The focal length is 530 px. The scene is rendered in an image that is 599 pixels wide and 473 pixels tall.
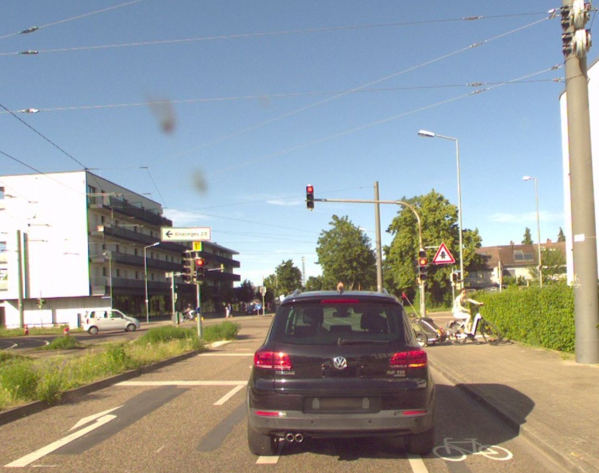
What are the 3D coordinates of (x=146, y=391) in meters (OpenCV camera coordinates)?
(-2.60, 2.66, 9.26)

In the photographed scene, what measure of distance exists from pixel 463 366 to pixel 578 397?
4088mm

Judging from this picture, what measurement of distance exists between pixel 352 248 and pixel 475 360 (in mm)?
55491

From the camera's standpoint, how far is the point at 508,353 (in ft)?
41.0

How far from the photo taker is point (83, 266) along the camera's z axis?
58.9m

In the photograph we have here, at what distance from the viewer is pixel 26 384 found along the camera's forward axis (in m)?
8.23

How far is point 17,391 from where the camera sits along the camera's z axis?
8.18 metres

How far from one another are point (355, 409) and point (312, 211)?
15.7 metres

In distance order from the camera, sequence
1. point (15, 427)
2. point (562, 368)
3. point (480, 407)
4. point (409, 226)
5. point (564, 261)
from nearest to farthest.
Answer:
1. point (15, 427)
2. point (480, 407)
3. point (562, 368)
4. point (409, 226)
5. point (564, 261)

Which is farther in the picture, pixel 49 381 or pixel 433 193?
pixel 433 193

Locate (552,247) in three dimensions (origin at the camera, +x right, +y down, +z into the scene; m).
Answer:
(29.79, 1.23, 60.47)

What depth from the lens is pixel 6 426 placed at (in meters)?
6.87

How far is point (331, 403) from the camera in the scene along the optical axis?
453 cm

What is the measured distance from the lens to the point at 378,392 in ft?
15.0

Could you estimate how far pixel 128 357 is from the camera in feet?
39.8

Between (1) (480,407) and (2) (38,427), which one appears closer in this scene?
(2) (38,427)

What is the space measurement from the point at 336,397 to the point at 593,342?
24.8ft

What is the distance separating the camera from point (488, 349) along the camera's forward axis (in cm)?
1384

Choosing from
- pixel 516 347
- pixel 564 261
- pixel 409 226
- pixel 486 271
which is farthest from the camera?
pixel 486 271

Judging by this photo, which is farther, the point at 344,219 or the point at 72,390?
the point at 344,219

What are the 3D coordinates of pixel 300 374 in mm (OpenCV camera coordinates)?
(20, 1227, 4716)

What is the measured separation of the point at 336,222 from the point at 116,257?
26.9 metres

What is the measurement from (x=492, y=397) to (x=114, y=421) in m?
5.18
